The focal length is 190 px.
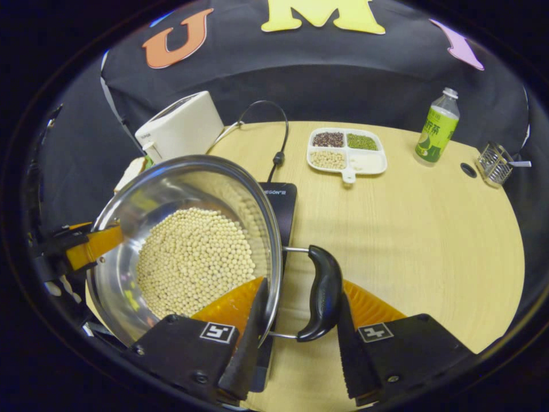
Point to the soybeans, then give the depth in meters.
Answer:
[194,257], 0.200 meters

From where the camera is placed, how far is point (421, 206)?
246mm

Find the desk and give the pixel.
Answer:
(414, 229)

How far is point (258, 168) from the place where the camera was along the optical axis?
36.5cm

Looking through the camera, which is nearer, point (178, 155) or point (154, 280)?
point (154, 280)

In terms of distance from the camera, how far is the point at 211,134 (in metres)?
0.441

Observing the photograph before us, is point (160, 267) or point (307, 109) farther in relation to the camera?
point (307, 109)

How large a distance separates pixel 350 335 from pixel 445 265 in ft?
0.826

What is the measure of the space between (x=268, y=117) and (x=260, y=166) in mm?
294

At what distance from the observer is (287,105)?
20.17 inches

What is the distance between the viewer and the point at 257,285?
0.125m

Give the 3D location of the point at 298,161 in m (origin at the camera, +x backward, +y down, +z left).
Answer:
(-0.361, -0.102, -0.047)

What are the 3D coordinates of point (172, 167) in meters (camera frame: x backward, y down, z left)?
(-0.205, -0.055, 0.131)

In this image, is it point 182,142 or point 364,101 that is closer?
point 182,142

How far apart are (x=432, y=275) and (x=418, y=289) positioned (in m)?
0.035

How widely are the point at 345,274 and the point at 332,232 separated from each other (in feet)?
0.244

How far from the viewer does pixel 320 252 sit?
0.388 ft

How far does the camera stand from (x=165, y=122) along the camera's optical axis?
0.284 meters

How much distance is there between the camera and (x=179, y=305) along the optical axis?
0.522 ft
